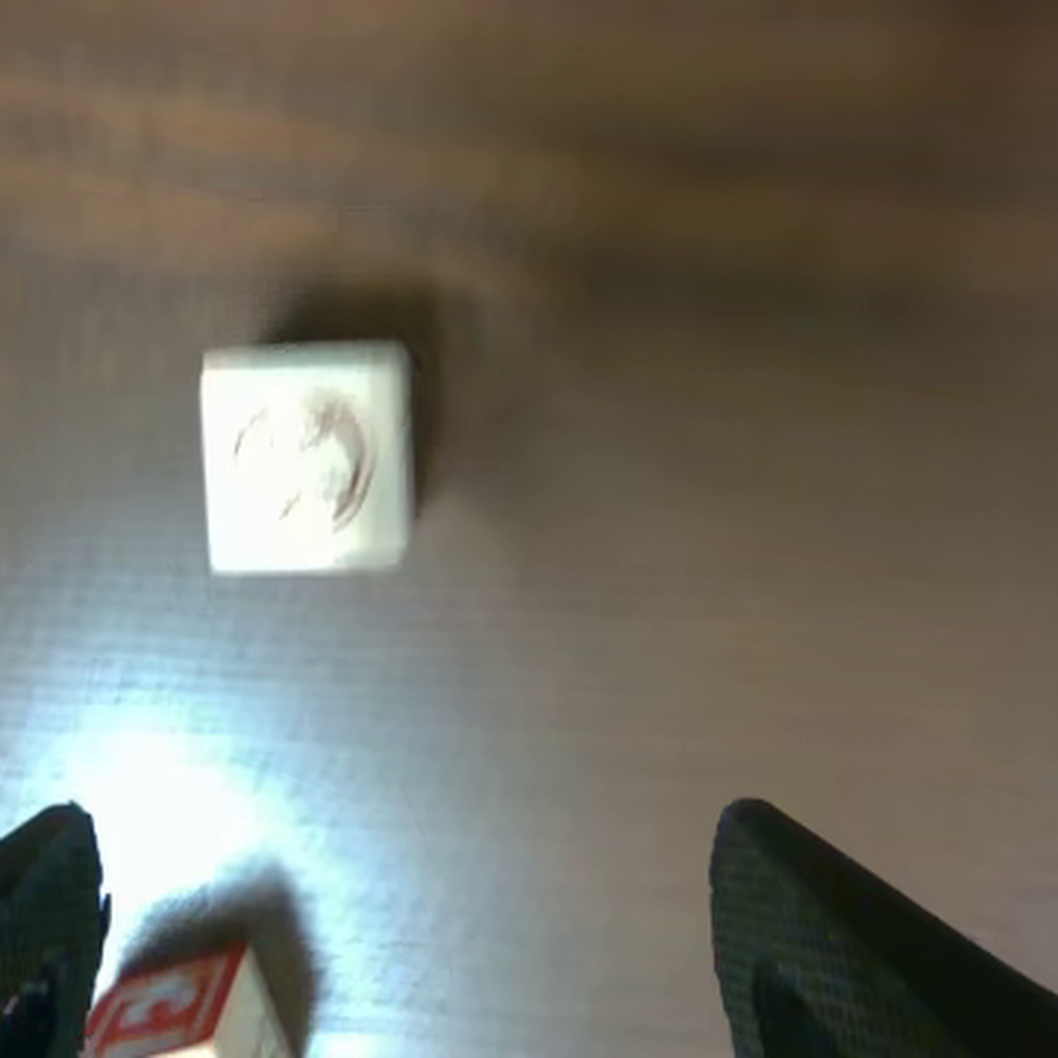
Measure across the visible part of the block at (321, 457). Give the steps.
True span: about 3.0 cm
Edge pixels: (203, 462), (408, 454)
Apparent span = sqrt((408 - 203)^2 + (462 - 454)^2) = 205 px
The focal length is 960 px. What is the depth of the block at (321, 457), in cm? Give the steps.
Distance = focal length * true span / apparent span = 960 * 3.0 / 205 = 14.0 cm
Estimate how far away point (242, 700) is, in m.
0.178
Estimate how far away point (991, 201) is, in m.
0.158
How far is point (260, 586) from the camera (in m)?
0.175
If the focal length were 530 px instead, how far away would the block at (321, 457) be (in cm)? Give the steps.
Distance = focal length * true span / apparent span = 530 * 3.0 / 205 = 7.8 cm
